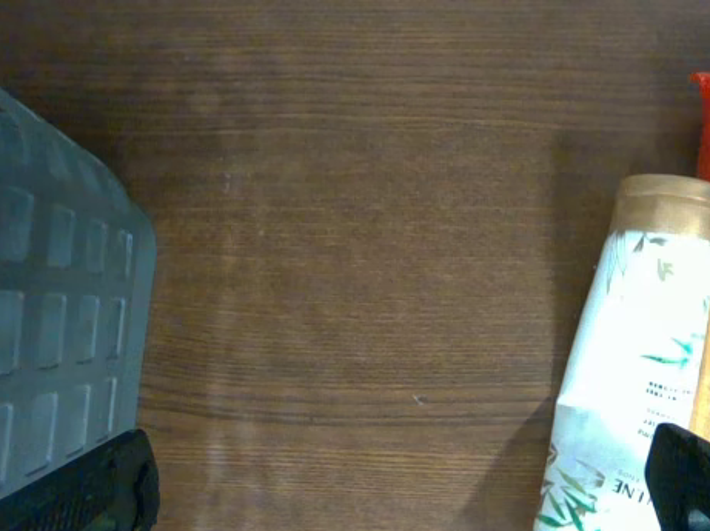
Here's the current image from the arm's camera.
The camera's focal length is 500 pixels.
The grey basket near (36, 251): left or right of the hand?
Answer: Left.
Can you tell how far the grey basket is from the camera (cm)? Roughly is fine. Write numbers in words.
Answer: Seventeen centimetres.
